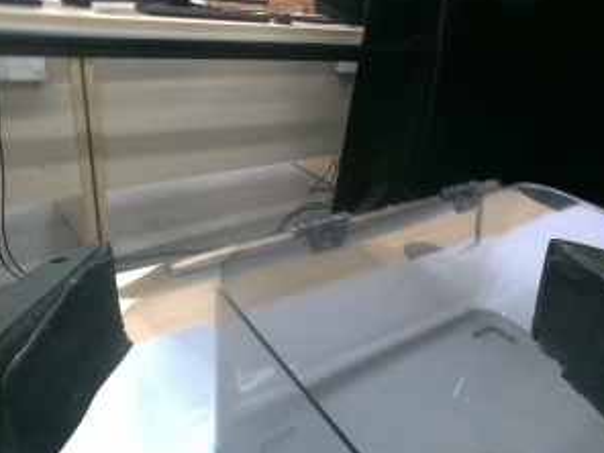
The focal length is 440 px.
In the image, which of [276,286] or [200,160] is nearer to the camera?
[276,286]

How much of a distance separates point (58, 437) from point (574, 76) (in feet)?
4.551

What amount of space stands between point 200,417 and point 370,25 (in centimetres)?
122.4

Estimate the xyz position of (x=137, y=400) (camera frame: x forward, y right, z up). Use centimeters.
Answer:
(21.4, -8.1, -8.6)

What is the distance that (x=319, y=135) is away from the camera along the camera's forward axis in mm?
1739

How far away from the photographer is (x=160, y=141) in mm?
1376

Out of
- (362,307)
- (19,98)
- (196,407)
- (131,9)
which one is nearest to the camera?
(196,407)

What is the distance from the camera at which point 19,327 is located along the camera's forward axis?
0.200ft

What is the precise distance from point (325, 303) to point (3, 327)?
0.180 m

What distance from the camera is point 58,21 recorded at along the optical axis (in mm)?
1025

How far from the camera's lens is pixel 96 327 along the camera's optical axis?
80mm

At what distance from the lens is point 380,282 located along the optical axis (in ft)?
0.821

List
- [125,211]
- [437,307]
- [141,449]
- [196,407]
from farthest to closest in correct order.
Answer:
[125,211] → [437,307] → [196,407] → [141,449]

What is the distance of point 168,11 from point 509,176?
116.4 cm

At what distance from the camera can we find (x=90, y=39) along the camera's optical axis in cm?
80.2

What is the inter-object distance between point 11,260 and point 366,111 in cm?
119.4

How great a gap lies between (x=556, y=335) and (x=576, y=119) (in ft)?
4.323

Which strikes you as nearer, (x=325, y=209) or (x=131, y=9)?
(x=131, y=9)

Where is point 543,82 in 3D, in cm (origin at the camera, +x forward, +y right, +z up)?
(122.6, 65.3, 39.0)

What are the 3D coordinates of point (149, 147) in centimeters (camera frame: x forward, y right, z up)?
(136.5, -47.5, 24.6)

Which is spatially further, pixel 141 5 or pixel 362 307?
pixel 141 5

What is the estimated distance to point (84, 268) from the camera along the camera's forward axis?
7.8 centimetres

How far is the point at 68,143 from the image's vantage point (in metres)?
1.197
